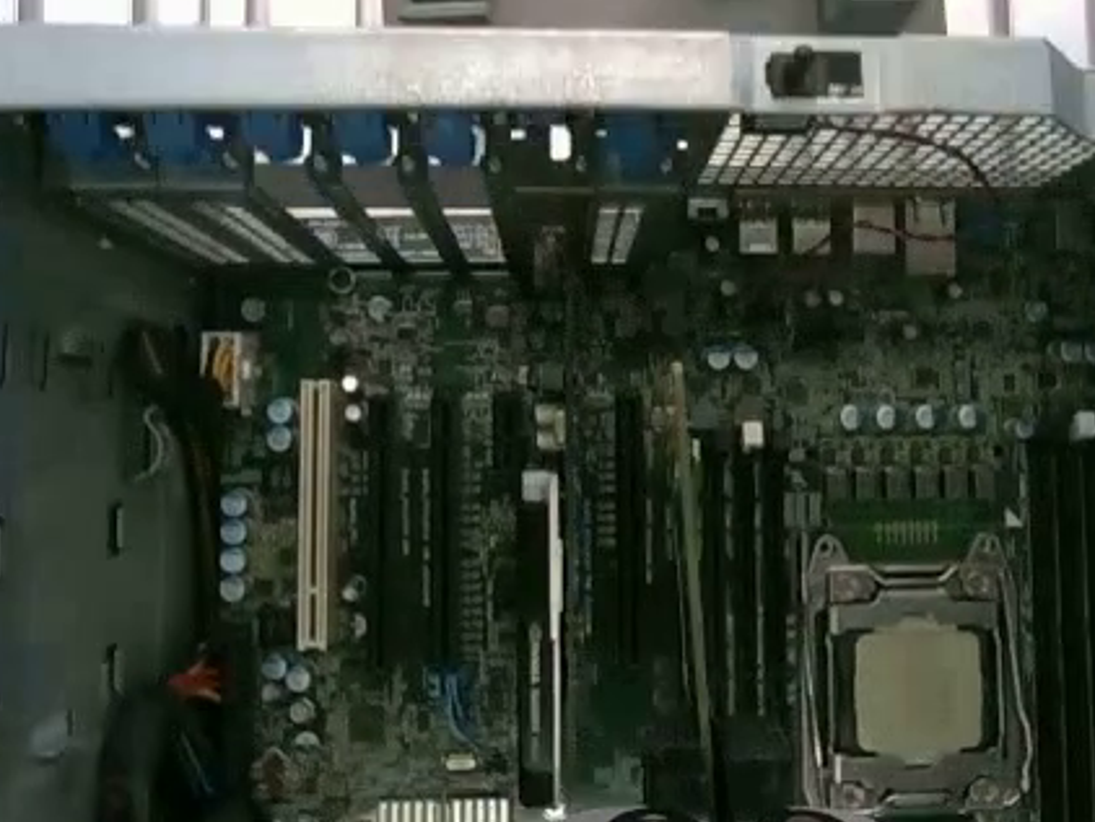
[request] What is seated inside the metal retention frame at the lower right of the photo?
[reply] A processor
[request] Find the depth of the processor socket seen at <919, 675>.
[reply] It's 34.2 centimetres away.
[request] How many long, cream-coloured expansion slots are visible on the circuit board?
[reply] One
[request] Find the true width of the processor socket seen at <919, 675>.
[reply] 7.4 centimetres or so.
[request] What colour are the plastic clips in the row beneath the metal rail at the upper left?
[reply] The plastic clips are blue.
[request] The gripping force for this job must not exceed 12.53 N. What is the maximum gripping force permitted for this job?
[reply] 12.53 N
